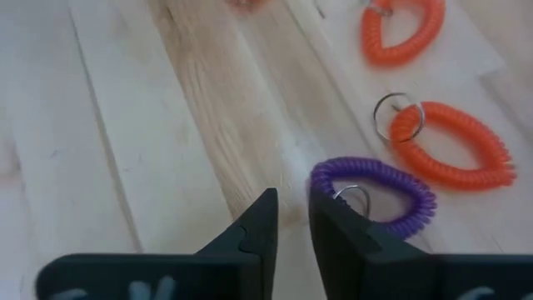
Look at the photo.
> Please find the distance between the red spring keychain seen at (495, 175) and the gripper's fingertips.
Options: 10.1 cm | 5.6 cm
10.1 cm
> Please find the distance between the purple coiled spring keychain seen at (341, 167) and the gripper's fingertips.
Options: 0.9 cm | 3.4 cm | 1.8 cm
3.4 cm
